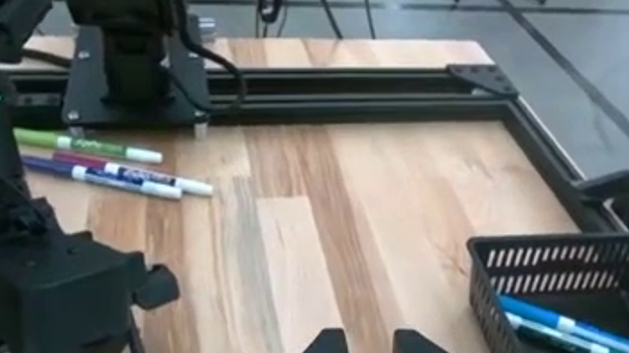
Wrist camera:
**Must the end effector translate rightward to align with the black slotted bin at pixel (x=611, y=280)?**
yep

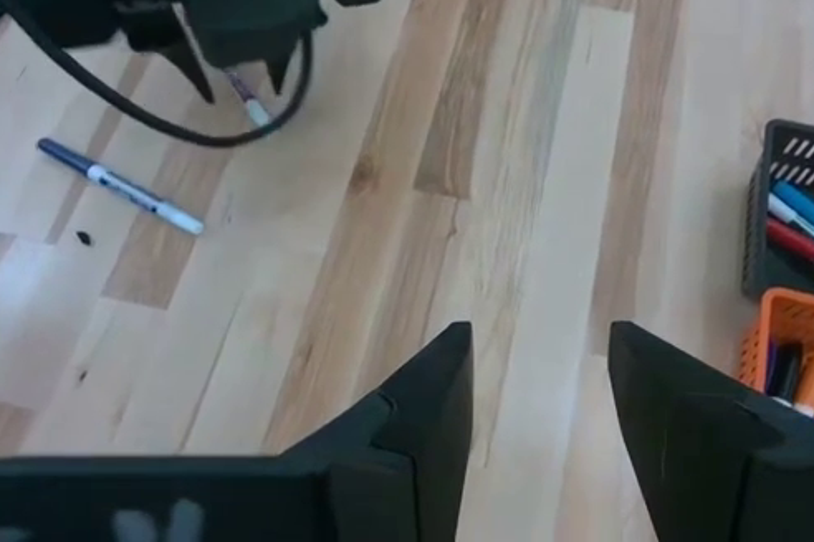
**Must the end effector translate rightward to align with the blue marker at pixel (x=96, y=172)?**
nope

